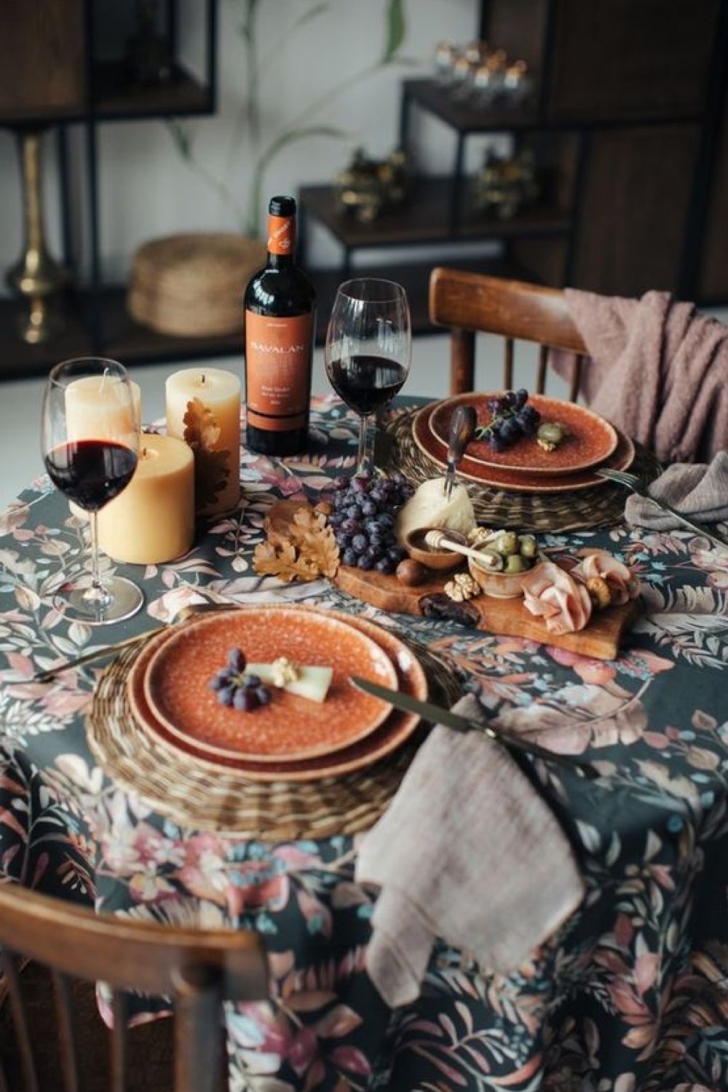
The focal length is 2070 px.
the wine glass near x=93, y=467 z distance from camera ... 198.8 centimeters
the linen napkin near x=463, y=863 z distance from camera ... 178.0 centimeters
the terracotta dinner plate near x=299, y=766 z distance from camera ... 181.9 centimeters
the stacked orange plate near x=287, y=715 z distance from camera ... 187.8 centimeters
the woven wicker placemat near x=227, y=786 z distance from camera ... 180.5 centimeters
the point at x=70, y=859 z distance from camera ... 198.8 centimeters
